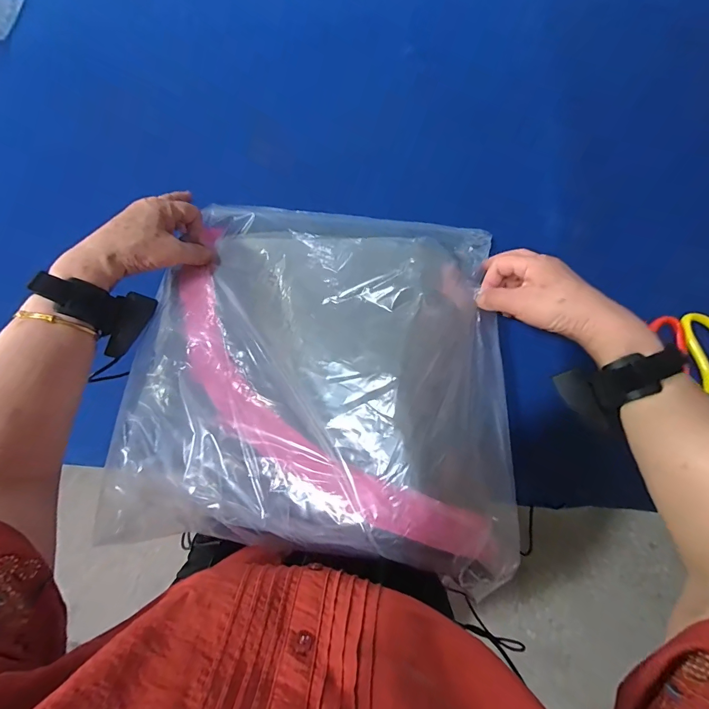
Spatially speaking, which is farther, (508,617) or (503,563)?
(508,617)

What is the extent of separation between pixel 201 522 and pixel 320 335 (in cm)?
22.6

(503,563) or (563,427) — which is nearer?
(503,563)

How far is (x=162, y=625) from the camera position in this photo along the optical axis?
229 mm

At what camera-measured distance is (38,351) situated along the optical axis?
12.35 inches

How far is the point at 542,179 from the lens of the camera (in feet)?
1.99

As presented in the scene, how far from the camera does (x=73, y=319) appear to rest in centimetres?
33.1

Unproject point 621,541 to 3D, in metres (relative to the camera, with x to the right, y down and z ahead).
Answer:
(0.707, 0.497, 0.966)

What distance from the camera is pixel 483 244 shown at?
48.5 centimetres

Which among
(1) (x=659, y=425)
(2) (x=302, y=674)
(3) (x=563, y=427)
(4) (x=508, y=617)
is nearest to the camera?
(2) (x=302, y=674)

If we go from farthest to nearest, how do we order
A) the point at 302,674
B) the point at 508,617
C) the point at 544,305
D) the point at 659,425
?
the point at 508,617, the point at 544,305, the point at 659,425, the point at 302,674

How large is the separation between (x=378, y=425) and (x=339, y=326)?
102 millimetres

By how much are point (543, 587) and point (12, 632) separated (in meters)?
1.20

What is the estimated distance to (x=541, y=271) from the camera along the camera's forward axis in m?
0.36

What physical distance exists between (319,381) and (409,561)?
171 millimetres

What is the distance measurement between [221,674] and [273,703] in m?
0.04

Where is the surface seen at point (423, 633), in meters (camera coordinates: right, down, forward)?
(0.046, 0.185, 0.242)

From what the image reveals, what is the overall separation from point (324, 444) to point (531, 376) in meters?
0.28

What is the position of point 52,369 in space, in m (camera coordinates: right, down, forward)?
(-0.263, 0.013, 0.317)

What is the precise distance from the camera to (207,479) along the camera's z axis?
13.19 inches

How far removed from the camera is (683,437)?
27.1cm

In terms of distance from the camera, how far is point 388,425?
31.1 cm
